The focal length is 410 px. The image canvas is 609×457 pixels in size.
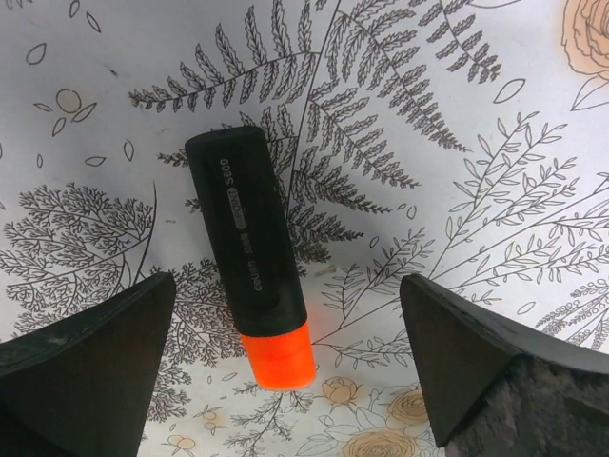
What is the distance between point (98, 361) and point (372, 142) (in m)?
0.096

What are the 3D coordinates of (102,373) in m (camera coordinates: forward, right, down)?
(0.091, -0.046, 0.033)

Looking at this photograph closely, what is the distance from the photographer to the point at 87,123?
0.406 ft

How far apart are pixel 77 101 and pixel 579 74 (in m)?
0.146

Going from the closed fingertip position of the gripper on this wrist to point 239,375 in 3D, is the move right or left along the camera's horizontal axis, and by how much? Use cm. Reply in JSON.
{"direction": "left", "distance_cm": 2.4}

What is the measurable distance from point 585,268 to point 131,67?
17.1 cm

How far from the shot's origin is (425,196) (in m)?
0.139

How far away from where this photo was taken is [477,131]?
12.8 centimetres

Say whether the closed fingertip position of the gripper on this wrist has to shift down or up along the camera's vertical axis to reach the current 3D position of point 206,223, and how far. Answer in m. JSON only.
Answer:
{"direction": "up", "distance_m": 0.022}

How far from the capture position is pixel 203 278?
156mm

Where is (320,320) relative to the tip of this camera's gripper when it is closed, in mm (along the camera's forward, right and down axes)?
(20, 13, 18)

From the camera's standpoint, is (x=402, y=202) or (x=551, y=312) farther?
(x=551, y=312)

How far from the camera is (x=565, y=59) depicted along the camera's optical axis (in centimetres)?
11.7

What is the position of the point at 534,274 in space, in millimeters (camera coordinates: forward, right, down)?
(158, 87, 18)

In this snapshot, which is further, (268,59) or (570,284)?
(570,284)

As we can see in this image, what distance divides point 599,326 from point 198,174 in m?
0.171

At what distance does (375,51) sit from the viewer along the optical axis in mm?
115

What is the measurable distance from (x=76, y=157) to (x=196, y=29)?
0.057m

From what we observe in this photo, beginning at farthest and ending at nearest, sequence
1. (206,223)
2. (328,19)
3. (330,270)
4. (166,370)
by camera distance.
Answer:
(166,370) > (330,270) > (206,223) > (328,19)

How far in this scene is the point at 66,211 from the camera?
140mm

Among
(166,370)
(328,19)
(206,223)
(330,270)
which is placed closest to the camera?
(328,19)

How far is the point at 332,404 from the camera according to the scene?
0.198m

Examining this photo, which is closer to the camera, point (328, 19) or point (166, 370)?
point (328, 19)

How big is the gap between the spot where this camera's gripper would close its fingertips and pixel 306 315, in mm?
15

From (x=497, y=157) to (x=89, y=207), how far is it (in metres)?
0.136

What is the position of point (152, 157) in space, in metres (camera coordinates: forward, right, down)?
(0.130, -0.049, -0.023)

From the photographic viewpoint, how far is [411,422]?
0.207 meters
